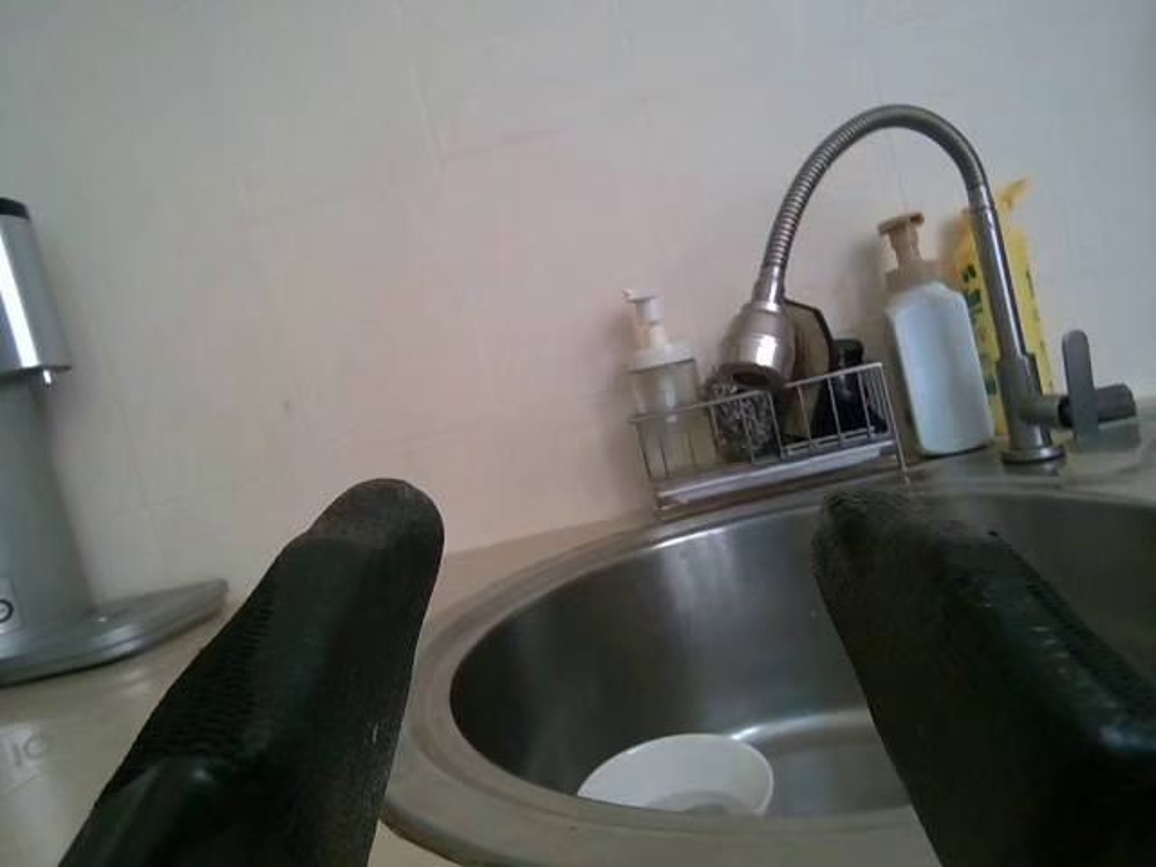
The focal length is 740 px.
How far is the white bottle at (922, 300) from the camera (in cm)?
57.2
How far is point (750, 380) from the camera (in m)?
0.421
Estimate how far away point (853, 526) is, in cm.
9.0
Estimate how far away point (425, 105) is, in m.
0.652
